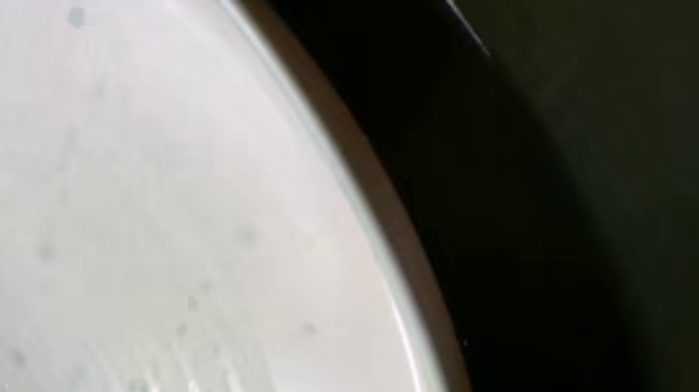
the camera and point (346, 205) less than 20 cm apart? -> Yes
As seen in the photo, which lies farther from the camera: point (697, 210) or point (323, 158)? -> point (323, 158)
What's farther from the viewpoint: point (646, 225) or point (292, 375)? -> point (292, 375)
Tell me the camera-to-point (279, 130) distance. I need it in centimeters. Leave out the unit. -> 10.4
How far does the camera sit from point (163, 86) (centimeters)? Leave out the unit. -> 11.3
